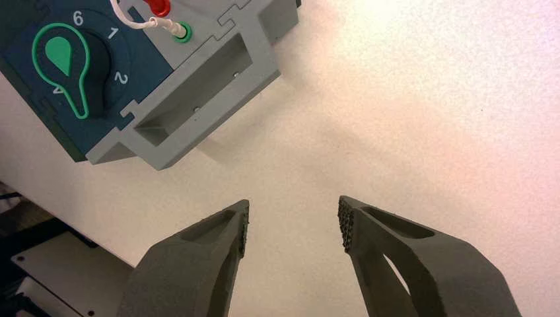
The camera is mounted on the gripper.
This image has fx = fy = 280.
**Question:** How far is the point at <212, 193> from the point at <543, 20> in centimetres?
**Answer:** 34.7 centimeters

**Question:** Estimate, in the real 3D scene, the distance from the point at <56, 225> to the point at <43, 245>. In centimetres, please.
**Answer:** 5.7 centimeters

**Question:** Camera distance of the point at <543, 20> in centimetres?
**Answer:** 24.6 centimeters

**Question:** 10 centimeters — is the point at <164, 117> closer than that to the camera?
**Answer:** no

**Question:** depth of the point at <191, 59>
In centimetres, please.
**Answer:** 19.9 centimeters

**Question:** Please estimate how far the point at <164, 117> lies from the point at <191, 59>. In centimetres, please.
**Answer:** 6.1 centimeters

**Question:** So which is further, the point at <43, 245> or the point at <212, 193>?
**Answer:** the point at <43, 245>

